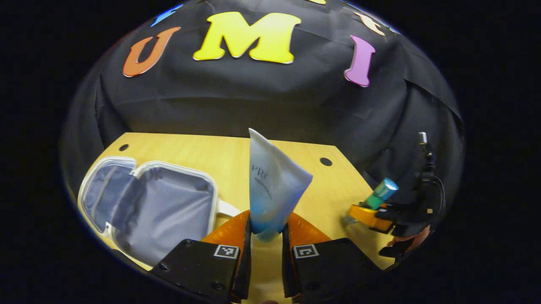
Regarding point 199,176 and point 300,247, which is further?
point 199,176

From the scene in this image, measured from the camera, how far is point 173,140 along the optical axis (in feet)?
1.38

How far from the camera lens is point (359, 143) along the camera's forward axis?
607mm

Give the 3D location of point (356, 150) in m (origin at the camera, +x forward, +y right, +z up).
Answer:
(0.639, 0.488, 0.016)

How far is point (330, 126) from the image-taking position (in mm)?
527

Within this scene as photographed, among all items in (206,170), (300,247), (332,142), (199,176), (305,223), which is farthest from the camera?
(332,142)

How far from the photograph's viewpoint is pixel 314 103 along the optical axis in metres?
0.45

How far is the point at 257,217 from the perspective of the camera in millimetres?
102

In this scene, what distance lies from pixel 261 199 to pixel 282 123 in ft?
1.44

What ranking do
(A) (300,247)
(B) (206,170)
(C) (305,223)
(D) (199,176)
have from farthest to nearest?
(B) (206,170) > (D) (199,176) > (C) (305,223) > (A) (300,247)

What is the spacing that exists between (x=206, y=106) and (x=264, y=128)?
0.24 meters

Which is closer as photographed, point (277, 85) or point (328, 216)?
point (328, 216)

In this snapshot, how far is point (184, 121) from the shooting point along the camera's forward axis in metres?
0.42

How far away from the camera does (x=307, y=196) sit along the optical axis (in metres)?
0.33

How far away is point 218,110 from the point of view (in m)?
0.42

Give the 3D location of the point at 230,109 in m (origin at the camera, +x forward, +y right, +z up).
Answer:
(0.429, -0.135, 0.173)

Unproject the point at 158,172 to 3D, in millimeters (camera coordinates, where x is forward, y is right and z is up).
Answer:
(231, -260, -50)

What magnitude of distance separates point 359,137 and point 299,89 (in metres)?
0.43

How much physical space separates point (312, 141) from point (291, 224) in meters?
0.51

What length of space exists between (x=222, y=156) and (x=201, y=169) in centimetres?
8.9

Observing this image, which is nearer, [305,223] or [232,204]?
[305,223]

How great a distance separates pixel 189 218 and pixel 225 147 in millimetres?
297

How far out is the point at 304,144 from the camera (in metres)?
0.56
